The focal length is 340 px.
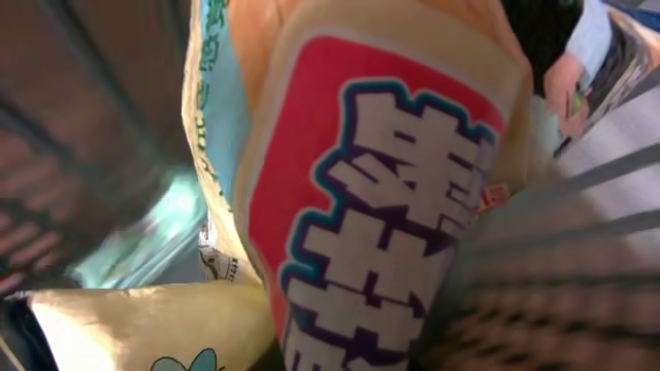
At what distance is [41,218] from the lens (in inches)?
7.37

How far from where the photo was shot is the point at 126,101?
0.16 meters

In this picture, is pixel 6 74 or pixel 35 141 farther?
pixel 35 141

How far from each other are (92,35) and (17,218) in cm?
11.8

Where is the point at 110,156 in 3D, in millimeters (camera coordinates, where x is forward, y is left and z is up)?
(183, 122, 17)

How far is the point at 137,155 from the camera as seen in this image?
19.7 centimetres

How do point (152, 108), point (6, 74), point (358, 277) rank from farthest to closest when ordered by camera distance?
point (152, 108) > point (6, 74) > point (358, 277)

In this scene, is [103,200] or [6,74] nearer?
[6,74]

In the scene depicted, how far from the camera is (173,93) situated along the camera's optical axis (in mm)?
176

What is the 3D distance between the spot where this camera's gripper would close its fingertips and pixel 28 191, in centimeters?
16.9

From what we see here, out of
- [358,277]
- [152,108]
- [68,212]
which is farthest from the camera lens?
[68,212]

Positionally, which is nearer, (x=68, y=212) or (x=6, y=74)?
(x=6, y=74)

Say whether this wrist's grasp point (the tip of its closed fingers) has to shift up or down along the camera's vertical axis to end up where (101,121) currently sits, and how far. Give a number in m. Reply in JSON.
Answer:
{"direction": "up", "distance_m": 0.065}

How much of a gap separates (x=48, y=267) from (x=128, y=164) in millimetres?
105

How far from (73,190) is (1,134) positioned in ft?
0.19

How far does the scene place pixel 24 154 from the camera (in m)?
0.15

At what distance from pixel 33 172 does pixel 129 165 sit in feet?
0.15

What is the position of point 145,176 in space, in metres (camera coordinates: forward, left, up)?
(0.220, 0.123, 0.006)

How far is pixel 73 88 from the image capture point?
13.7cm

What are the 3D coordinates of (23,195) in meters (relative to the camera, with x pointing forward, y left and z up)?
(0.165, 0.154, -0.005)

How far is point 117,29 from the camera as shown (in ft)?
0.42

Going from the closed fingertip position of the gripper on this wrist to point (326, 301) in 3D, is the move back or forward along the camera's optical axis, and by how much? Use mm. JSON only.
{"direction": "back", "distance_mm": 38}

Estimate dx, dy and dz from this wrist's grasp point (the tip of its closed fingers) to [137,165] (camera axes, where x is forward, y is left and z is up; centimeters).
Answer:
(11.0, 11.9, 4.6)

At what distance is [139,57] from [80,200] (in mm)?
105

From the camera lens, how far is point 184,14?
0.14 metres

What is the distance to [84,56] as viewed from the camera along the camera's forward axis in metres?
0.13
